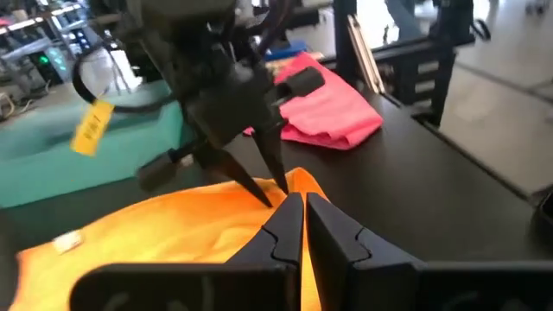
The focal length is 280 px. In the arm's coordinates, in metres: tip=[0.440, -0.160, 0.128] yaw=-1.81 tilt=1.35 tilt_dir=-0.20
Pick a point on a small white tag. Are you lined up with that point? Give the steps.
Small white tag: pixel (67, 241)
Where the gripper would land if it went straight down: below the picture
Offset right in the picture: about -0.249 m
Offset up in the picture: about 0.111 m
Picture right, in the arm's axes = (cos(yaw), sin(yaw)) = (cos(-1.81), sin(-1.81)) = (-0.237, -0.972)
Picture up, in the arm's axes = (-sin(yaw), cos(yaw)) = (0.972, -0.237)
Move = offset right * picture right + offset up * picture up = -0.249 * (-0.237, -0.972) + 0.111 * (0.972, -0.237) = (0.167, 0.216) m
Goal = tip + move = (0.440, -0.160) + (0.167, 0.216) = (0.607, 0.056) m
Length of the move = sqrt(0.167^2 + 0.216^2) = 0.273 m
Lined up (within 0.02 m)? 0.273 >= 0.02, so no
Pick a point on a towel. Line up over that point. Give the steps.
Towel: pixel (333, 119)
Where the gripper would land if it went straight down: below the picture
Offset right in the picture: about 0.048 m
Offset up in the picture: about 0.261 m
Picture right, in the arm's axes = (cos(yaw), sin(yaw)) = (cos(-1.81), sin(-1.81)) = (-0.237, -0.972)
Picture up, in the arm's axes = (-sin(yaw), cos(yaw)) = (0.972, -0.237)
Move = offset right * picture right + offset up * picture up = 0.048 * (-0.237, -0.972) + 0.261 * (0.972, -0.237) = (0.242, -0.109) m
Goal = tip + move = (0.440, -0.160) + (0.242, -0.109) = (0.682, -0.269) m
Length of the move = sqrt(0.242^2 + (-0.109)^2) = 0.265 m
Already lined up (within 0.02 m)? 0.265 >= 0.02, so no
